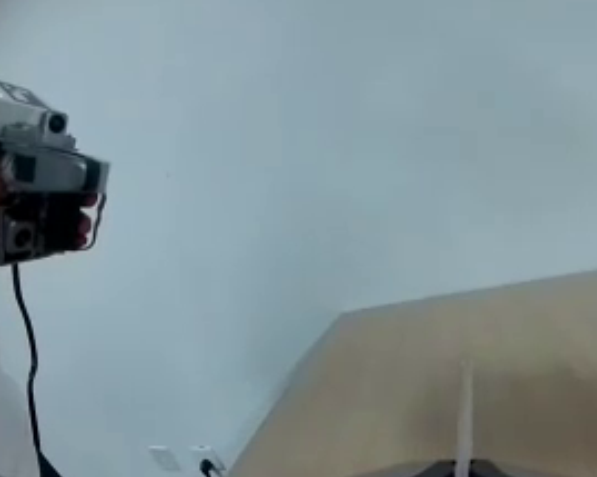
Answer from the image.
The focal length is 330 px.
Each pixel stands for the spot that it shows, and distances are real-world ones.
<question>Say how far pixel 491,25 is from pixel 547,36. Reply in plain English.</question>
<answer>Somewhere around 11.3 cm.</answer>
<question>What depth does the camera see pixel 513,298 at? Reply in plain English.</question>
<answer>I'd say 50.6 cm.</answer>
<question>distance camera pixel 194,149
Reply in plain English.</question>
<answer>It's roughly 79.9 cm from the lens.</answer>
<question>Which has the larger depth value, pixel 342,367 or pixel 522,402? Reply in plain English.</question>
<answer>Pixel 342,367 is the farther one.</answer>
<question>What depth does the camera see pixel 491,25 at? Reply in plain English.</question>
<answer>It's 53.8 cm away.</answer>
